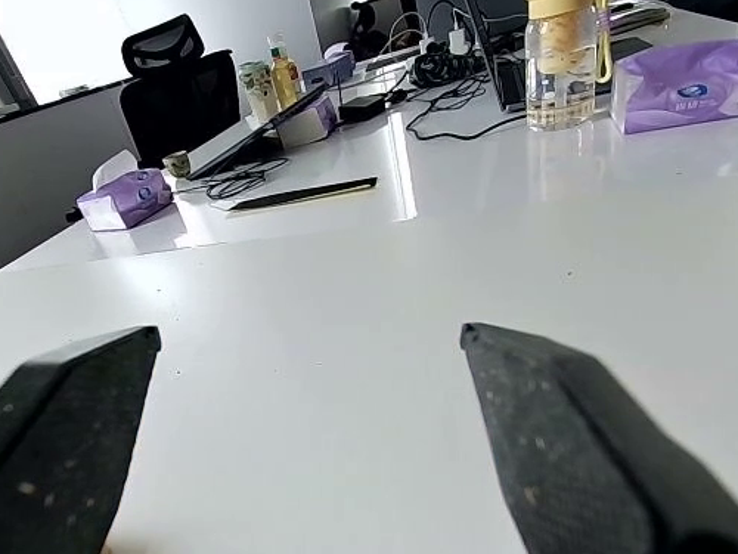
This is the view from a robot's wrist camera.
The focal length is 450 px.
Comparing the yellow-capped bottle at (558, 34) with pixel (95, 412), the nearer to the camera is pixel (95, 412).
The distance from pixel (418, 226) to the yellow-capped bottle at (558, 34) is 30 centimeters.
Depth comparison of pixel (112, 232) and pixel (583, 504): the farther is pixel (112, 232).
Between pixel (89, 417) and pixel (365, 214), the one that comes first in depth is pixel (89, 417).
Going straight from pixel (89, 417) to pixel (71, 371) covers 1 centimeter.
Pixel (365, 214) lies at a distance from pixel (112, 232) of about 45 centimeters.
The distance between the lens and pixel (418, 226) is 45 centimeters.
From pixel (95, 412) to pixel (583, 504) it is 8 centimeters.
